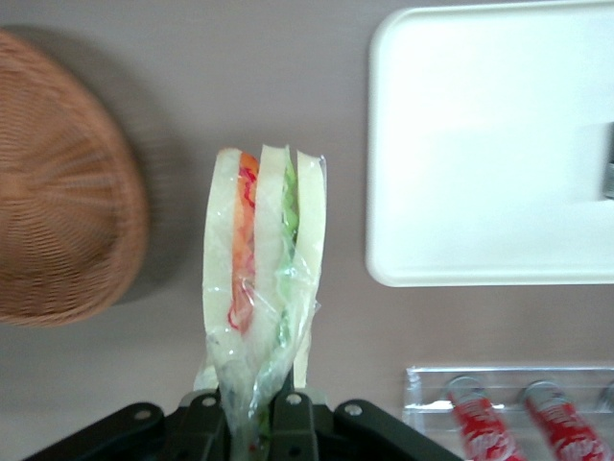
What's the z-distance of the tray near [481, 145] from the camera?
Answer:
around 35.4 cm
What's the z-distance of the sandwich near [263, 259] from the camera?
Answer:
around 13.0 cm
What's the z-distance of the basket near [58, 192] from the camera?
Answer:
around 38.0 cm
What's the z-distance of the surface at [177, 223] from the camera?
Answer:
around 40.3 cm
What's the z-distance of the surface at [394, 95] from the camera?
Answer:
around 34.0 cm
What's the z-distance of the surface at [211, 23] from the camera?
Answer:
around 32.7 cm
